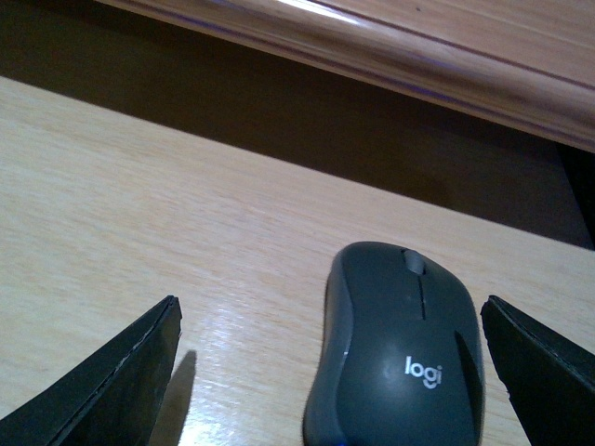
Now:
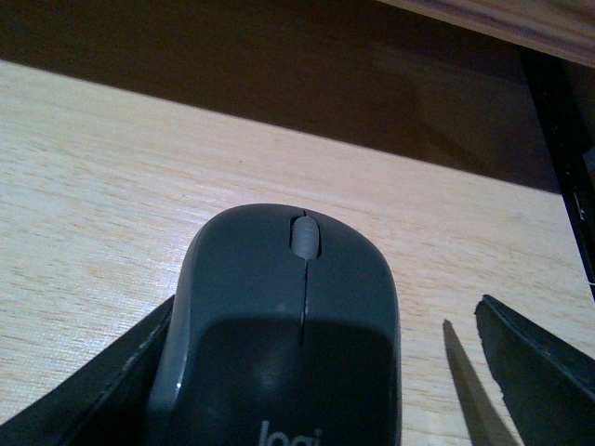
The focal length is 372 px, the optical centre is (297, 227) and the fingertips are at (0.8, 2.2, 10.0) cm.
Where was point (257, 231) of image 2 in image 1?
[380, 254]
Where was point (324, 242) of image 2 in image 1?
[426, 266]
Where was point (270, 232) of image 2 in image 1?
[389, 255]
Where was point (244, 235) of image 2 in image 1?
[373, 256]
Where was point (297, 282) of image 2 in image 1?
[415, 285]
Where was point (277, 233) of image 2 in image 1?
[396, 258]
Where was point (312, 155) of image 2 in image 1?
[400, 211]
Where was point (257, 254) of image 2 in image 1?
[384, 267]
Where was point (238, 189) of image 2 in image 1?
[350, 231]
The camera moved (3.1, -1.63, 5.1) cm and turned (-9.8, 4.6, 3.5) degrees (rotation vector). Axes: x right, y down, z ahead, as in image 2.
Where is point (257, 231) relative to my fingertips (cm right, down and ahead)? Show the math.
In image 1: (380, 254)
Lens distortion: small
With the camera's turn undone = (380, 254) rotated by (9.8, -4.6, -3.5) degrees = (349, 186)
Disparity in x = 349 − 257 = 92 px
Pixels from centre = 349 − 297 = 52 px
Depth = (focal length × move right − pixels from centre × move ahead) / disparity = (372 × 3.1 − 52 × 5.1) / 92 = (1153.2 − 265.2) / 92 = 888 / 92 = 9.7 cm
Right of the camera = (x − centre x) × depth / focal length = (257 − 297) × 9.7 / 372 = -1.0 cm
Down from the camera = (y − centre y) × depth / focal length = (231 − 227) × 9.7 / 372 = 0.1 cm
From the fingertips = (right, down, depth) − fingertips = (-1.0, 0.1, 9.7) − (0.8, 2.2, 10.0) = (-1.8, -2.1, -0.3) cm
Would the fingertips close on that exact spot? no
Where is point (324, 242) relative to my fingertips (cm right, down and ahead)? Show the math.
In image 1: (426, 266)
Lens distortion: small
With the camera's turn undone = (426, 266) rotated by (9.8, -4.6, -3.5) degrees = (393, 195)
Disparity in x = 393 − 324 = 69 px
Pixels from centre = 393 − 297 = 96 px
Depth = (focal length × move right − pixels from centre × move ahead) / disparity = (372 × 3.1 − 96 × 5.1) / 69 = (1153.2 − 489.6) / 69 = 663.6 / 69 = 9.6 cm
Right of the camera = (x − centre x) × depth / focal length = (324 − 297) × 9.6 / 372 = 0.7 cm
Down from the camera = (y − centre y) × depth / focal length = (242 − 227) × 9.6 / 372 = 0.4 cm
From the fingertips = (right, down, depth) − fingertips = (0.7, 0.4, 9.6) − (0.8, 2.2, 10.0) = (-0.1, -1.8, -0.4) cm
Would the fingertips close on that exact spot? no
